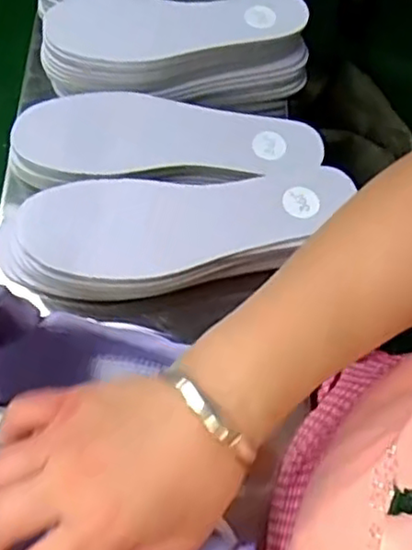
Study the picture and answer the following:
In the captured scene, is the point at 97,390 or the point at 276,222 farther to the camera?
the point at 276,222

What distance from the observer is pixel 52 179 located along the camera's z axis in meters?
0.503

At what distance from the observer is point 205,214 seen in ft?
1.530

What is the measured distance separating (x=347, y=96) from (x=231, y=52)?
661 mm

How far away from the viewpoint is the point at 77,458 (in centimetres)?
27.2

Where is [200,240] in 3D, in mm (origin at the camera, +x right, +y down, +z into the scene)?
(-4, -24, 454)

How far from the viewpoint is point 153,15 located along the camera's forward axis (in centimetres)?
54.8

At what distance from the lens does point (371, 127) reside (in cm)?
116.0

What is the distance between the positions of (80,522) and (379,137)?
1.028 metres

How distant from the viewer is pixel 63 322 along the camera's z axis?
14.70 inches

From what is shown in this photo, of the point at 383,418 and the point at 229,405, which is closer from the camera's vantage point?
the point at 229,405

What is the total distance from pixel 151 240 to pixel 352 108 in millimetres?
805

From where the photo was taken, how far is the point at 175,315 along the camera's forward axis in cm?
51.2

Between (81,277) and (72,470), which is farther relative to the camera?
(81,277)

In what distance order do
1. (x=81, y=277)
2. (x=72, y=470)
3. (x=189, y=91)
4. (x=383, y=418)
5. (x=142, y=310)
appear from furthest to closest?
(x=189, y=91) → (x=142, y=310) → (x=81, y=277) → (x=383, y=418) → (x=72, y=470)

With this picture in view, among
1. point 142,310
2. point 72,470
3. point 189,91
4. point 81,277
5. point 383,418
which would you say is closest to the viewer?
point 72,470

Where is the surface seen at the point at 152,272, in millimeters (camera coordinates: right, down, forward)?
(-36, -2, 443)

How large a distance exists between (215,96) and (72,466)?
0.391 m

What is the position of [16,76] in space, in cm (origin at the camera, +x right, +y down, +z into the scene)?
(-17.8, -18.6, 60.6)

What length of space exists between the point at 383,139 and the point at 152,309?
0.796m

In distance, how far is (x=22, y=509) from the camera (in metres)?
0.267

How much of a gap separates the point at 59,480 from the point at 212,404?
6.8 centimetres

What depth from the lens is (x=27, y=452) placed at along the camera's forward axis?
278 millimetres
